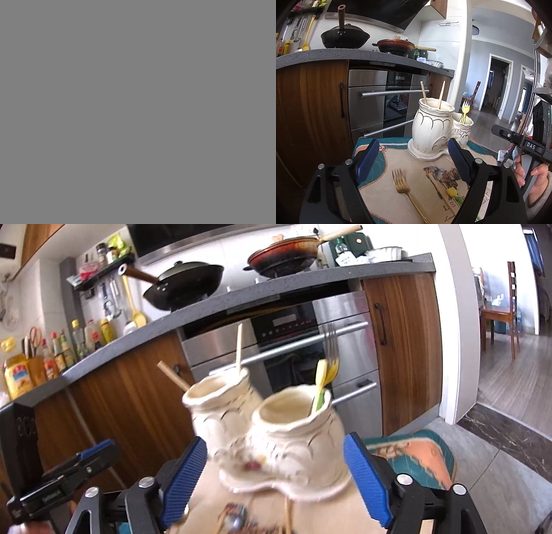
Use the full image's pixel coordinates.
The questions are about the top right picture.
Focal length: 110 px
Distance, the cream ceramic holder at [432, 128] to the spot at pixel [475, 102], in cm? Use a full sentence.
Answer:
The direct distance between the cream ceramic holder at [432, 128] and the spot at pixel [475, 102] works out to 373.9 centimetres.
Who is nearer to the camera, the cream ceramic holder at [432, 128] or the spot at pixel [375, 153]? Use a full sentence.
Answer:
Between the spot at pixel [375, 153] and the cream ceramic holder at [432, 128], the nearer to the camera turns out to be the spot at pixel [375, 153].
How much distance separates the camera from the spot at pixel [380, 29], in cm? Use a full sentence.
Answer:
The camera is separated from the spot at pixel [380, 29] by 82.8 centimetres.
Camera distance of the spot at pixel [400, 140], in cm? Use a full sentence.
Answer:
The spot at pixel [400, 140] sits 33.5 centimetres from the camera.
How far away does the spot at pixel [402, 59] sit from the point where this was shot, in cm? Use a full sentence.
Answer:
The z-distance from the camera to the spot at pixel [402, 59] is 50.6 centimetres.
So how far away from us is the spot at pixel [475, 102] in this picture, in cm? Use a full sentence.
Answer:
Relative to the camera, the spot at pixel [475, 102] sits at a depth of 325.1 centimetres.
